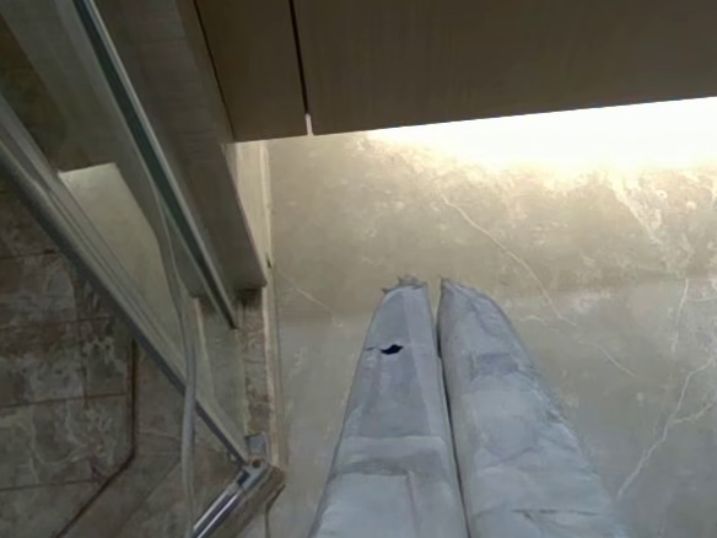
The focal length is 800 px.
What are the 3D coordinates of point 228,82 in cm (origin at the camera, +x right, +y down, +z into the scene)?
(-9.2, -12.9, 57.7)

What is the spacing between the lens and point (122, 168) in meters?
0.431

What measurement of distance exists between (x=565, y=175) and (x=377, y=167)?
0.661ft

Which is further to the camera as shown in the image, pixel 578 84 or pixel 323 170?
pixel 323 170

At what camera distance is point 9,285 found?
79.9 centimetres

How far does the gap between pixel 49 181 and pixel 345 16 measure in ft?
0.961

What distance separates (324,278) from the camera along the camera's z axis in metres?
0.823

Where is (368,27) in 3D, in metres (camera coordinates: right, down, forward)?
(0.006, -0.156, 0.542)

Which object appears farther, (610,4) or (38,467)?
(38,467)

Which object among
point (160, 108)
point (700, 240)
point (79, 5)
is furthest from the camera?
point (700, 240)

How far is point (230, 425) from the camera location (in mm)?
611

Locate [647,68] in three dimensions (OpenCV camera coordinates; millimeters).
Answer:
(214, -147, 609)

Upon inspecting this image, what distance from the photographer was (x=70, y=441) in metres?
0.720

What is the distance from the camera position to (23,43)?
0.973 feet

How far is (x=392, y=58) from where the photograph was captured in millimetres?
571

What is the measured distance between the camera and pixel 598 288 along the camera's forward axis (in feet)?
2.652

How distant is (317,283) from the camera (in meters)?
0.820

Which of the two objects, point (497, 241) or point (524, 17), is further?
point (497, 241)

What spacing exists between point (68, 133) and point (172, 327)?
0.154m

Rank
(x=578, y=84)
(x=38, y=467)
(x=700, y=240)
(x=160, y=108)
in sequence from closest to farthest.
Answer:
(x=160, y=108)
(x=578, y=84)
(x=38, y=467)
(x=700, y=240)

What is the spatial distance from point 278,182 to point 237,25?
0.355 meters

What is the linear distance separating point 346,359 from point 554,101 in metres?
0.311

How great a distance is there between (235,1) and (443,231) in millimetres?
391
